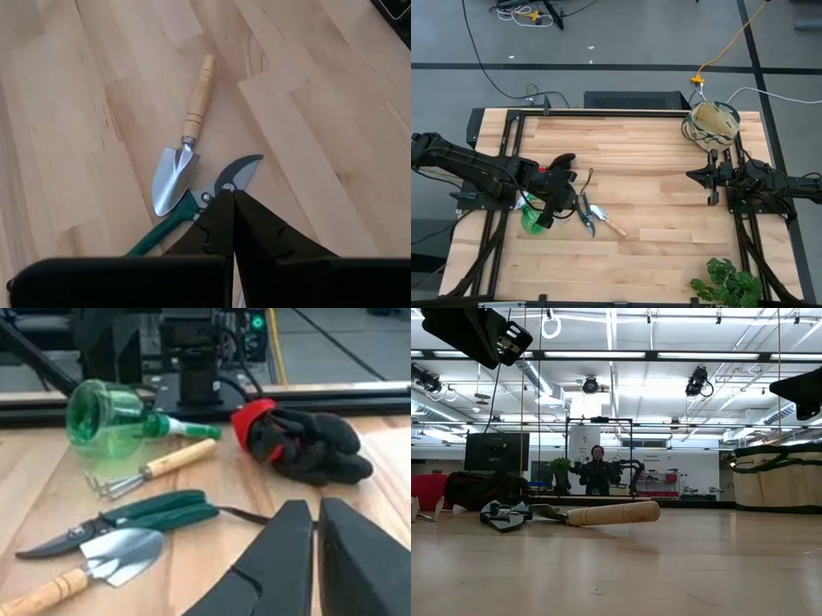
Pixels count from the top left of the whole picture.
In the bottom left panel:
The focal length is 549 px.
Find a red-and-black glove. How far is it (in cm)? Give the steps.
Pixel: (301, 442)
Opposite edges: (292, 480), (309, 413)
Size in pixels = √((309 − 292)² + (480 − 413)²) = 69 px
Real size ≈ 7.4 cm
Depth = focal length × real size / size in pixels = 549 × 7.4 / 69 = 58.9 cm
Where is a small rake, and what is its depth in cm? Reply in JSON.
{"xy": [182, 459], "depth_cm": 60.2}
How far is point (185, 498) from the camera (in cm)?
50.9
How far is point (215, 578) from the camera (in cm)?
41.9
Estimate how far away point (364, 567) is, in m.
0.07
